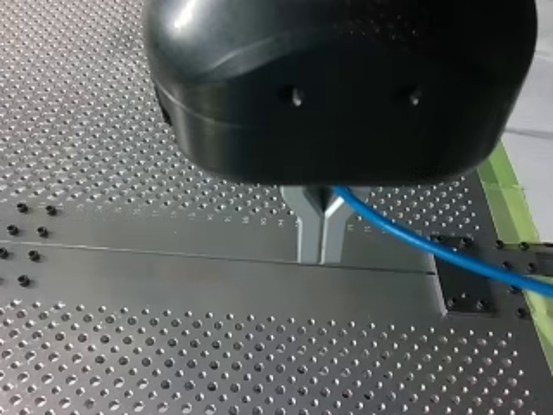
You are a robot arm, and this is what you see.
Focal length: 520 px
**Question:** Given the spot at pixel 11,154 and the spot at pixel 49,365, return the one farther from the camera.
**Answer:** The spot at pixel 11,154

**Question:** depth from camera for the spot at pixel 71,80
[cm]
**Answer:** About 71.8 cm

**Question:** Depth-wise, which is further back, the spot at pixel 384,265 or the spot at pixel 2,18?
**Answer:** The spot at pixel 2,18

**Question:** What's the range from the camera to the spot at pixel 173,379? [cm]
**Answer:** About 45.7 cm

